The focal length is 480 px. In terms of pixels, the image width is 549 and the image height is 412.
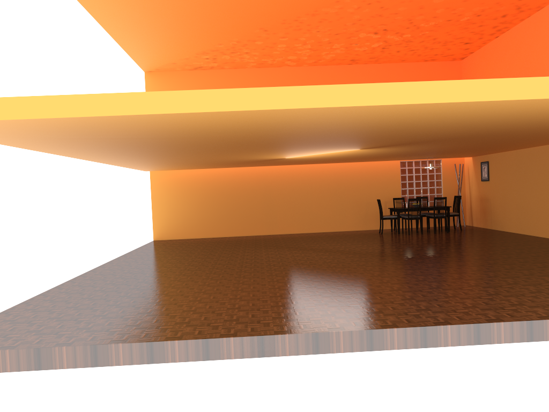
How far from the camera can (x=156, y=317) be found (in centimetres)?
433

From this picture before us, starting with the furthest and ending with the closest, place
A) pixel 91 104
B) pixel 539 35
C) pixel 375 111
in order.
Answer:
pixel 539 35, pixel 375 111, pixel 91 104

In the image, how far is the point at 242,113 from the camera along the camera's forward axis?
370cm

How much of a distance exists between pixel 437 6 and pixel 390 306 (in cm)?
618

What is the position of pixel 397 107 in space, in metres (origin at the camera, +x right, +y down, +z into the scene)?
(0.97, -0.78, 3.73)

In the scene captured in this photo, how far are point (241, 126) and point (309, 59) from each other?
24.6ft

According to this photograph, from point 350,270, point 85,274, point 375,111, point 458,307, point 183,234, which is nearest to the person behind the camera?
point 375,111

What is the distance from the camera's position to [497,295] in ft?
14.9

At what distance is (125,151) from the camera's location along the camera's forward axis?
20.5 feet

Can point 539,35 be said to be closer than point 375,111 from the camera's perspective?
No

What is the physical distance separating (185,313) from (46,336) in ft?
3.85

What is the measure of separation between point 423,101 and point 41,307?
4224 mm

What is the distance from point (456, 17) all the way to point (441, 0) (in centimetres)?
105

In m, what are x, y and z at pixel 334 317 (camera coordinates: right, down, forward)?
(0.51, 0.95, 4.05)

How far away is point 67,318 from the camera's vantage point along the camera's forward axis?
4425 mm

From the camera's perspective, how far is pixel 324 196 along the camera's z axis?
12.1m

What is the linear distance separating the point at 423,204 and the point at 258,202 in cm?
407

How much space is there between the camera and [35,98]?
352cm

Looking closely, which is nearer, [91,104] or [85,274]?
[91,104]

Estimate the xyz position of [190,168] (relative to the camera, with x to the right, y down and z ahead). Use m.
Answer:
(-1.94, -0.87, 10.90)

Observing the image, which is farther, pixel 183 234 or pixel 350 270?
pixel 183 234

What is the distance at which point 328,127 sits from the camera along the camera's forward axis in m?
4.78

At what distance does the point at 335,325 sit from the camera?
150 inches
